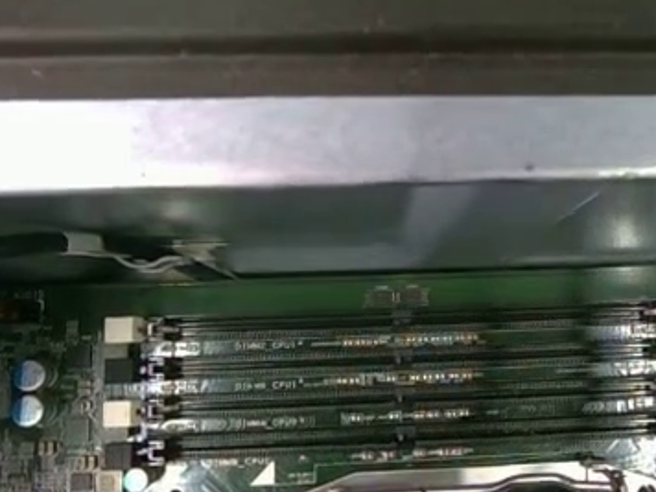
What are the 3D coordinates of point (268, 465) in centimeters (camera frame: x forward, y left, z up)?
(19.8, 1.6, -5.9)

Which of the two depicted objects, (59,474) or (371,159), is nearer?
(371,159)

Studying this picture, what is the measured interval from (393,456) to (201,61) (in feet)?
0.522

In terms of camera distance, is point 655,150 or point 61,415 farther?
point 61,415

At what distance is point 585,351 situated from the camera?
0.195m

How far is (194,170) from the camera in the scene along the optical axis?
55 mm

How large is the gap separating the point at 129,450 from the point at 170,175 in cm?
15.0

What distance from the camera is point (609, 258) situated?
19.6cm

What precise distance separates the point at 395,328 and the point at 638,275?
7.0 centimetres

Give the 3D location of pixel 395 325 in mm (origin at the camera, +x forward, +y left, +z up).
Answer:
(200, -19, -22)

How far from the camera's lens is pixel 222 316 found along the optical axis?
0.202 metres

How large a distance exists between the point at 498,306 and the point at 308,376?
0.055 m

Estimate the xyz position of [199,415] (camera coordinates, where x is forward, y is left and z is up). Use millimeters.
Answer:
(199, 33, -45)

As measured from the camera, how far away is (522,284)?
0.650 feet

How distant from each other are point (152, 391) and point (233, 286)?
3.4cm

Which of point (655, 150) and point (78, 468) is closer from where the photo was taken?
point (655, 150)

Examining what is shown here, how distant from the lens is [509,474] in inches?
7.57

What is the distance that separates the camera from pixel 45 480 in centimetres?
20.1

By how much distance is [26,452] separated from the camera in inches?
7.97

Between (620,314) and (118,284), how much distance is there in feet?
0.448

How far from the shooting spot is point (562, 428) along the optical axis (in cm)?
19.3
